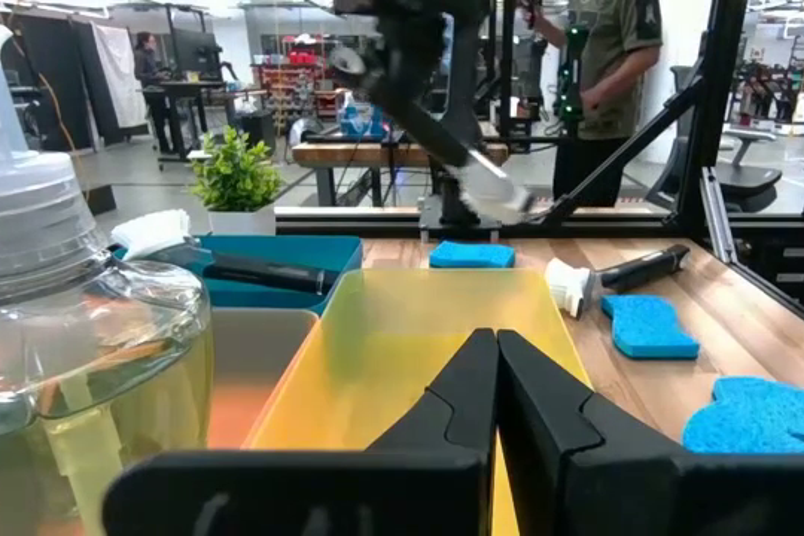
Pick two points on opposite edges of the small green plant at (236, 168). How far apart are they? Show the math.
True size ≈ 11.0 cm
Opposite edges: (194, 168), (273, 168)
Size in pixels = 273 - 194 = 79 px
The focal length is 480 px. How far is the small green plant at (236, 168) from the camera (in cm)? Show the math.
Distance = focal length × true size / size in pixels = 480 × 11.0 / 79 = 66.8 cm
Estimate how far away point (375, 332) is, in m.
0.490
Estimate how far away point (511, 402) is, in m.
0.086
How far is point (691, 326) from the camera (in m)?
0.521
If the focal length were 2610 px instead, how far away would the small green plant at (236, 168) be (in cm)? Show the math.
Distance = focal length × true size / size in pixels = 2610 × 11.0 / 79 = 363.4 cm
